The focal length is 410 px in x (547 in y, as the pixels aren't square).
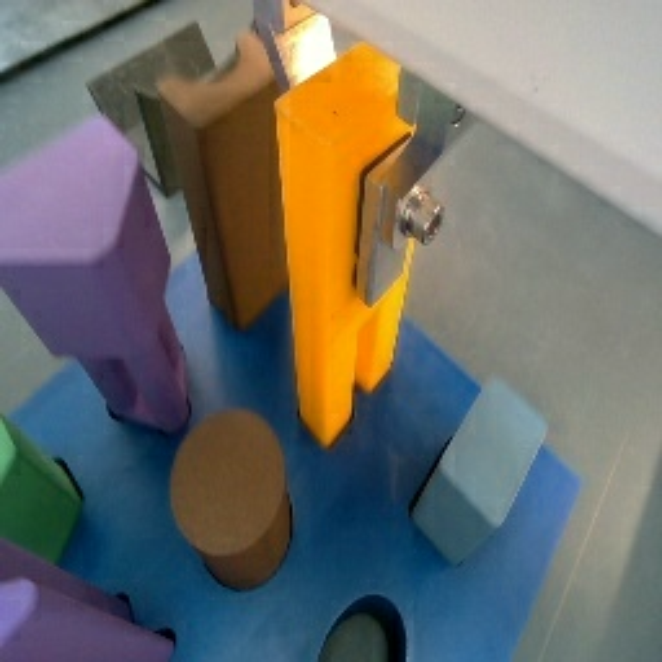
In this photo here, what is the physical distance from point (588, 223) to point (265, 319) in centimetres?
29.9

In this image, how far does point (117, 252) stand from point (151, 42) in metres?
0.43

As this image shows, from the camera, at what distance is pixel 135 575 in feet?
0.57

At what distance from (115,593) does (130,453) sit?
1.88 inches

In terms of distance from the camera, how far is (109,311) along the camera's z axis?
0.13m

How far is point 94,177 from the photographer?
13.3 centimetres

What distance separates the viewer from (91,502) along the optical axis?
187mm

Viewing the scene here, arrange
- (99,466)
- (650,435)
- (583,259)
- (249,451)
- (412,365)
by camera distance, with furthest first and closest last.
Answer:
1. (583,259)
2. (650,435)
3. (412,365)
4. (99,466)
5. (249,451)

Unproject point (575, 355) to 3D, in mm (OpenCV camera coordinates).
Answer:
(183, 12, 291)

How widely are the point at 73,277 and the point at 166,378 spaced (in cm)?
6.4

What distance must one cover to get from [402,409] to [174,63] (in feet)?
1.15

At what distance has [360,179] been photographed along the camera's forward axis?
125mm

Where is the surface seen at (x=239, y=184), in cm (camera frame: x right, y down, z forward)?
(-3.6, -4.8, 17.5)

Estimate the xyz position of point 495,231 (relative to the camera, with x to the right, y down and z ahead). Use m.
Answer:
(0.147, -0.066, 0.344)

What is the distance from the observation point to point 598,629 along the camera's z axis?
0.703ft

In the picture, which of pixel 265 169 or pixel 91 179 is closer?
pixel 91 179

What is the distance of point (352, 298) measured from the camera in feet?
0.51

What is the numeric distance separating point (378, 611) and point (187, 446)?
0.11 metres

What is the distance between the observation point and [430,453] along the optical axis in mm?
202

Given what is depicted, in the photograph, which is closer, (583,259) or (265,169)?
(265,169)

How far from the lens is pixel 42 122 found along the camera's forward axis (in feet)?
1.27

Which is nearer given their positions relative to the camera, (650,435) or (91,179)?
(91,179)

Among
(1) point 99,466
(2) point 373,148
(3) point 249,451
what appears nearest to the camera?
(2) point 373,148
